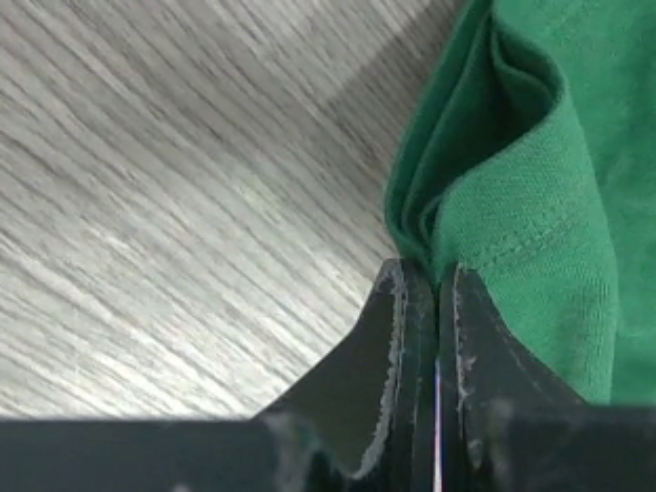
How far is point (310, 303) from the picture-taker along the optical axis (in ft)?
0.62

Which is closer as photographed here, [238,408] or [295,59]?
[295,59]

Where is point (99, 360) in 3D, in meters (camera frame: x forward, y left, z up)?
(0.177, 0.045, -0.023)

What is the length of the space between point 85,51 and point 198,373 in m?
0.07

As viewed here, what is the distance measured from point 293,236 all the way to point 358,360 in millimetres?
84

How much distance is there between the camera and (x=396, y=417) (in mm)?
83

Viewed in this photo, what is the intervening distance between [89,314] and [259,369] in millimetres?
40

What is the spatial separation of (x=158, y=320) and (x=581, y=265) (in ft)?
0.30

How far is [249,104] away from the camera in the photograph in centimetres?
16.6

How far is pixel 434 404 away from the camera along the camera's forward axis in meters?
0.10

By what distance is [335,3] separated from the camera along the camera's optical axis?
16.3cm

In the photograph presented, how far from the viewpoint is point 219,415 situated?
194 mm

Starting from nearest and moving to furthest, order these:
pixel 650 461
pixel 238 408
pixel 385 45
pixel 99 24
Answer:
pixel 650 461 → pixel 99 24 → pixel 385 45 → pixel 238 408

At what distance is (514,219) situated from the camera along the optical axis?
16.6 cm

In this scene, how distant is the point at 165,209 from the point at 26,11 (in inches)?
1.75

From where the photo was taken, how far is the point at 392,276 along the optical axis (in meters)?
0.14

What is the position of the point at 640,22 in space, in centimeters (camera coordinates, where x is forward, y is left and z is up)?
(18.8, -7.5, 5.4)

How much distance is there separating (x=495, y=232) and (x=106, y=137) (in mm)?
77

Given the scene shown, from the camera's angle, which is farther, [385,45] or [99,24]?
[385,45]

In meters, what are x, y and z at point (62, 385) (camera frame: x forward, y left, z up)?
(0.176, 0.052, -0.027)

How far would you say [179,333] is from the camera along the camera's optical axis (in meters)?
0.18

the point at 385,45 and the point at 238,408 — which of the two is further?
the point at 238,408

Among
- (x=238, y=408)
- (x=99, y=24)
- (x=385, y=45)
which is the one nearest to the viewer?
(x=99, y=24)
